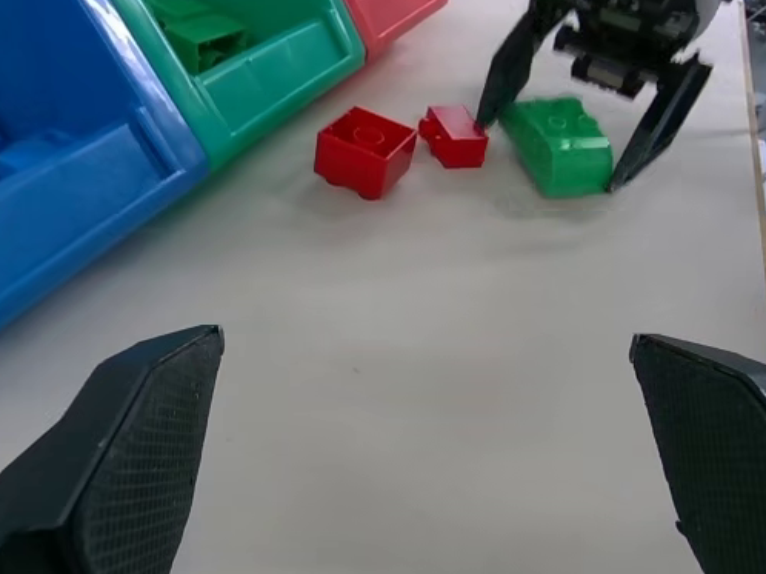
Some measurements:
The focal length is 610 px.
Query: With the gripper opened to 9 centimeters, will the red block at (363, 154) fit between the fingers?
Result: Yes.
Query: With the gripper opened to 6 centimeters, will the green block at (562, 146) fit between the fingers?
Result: Yes.
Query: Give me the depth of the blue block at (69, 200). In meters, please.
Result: 0.161
